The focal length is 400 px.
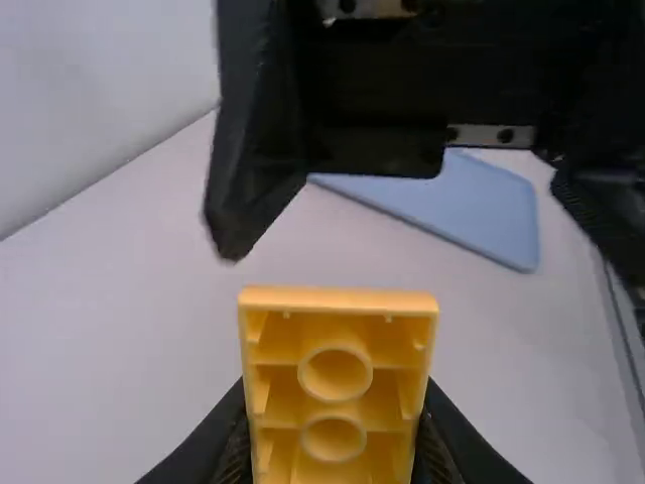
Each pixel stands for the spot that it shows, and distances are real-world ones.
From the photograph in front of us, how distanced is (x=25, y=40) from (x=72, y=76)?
0.190ft

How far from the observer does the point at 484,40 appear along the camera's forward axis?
0.117 meters

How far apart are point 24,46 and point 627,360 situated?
2.430 ft

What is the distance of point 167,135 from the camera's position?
0.623 meters

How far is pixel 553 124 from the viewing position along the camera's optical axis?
0.435 ft

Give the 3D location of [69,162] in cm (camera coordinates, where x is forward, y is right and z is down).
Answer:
(46.2, -31.1, -9.8)

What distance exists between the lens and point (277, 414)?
3.04 inches

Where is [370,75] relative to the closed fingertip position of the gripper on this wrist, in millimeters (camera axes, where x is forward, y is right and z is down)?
(37, 13, -92)

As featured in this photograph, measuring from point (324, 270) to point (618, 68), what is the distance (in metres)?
0.390

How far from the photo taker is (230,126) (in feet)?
0.288

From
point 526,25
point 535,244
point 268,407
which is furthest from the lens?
point 535,244

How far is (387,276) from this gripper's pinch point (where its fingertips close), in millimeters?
403

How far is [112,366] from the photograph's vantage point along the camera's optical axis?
33.4 centimetres

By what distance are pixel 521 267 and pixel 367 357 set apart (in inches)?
21.94

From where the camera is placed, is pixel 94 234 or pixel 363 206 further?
pixel 363 206

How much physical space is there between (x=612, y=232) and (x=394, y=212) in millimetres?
487

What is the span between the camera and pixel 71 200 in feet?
1.513

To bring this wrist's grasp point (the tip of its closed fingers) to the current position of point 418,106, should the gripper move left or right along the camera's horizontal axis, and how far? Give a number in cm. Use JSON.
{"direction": "right", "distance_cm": 3.0}

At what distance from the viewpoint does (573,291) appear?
1.839 feet

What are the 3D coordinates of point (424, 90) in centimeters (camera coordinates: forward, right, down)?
(13.2, 3.2, -5.2)

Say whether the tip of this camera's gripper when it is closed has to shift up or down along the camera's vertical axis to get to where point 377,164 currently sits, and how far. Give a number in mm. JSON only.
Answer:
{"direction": "up", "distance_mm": 65}

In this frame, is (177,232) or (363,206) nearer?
(177,232)

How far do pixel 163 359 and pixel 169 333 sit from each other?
0.090 ft

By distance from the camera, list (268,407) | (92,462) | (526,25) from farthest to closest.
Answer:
(92,462) > (526,25) > (268,407)

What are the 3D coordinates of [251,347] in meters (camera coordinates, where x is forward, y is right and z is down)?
(0.071, -0.014, 0.018)

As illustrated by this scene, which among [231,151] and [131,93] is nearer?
[231,151]

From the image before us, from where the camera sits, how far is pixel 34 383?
1.019 ft
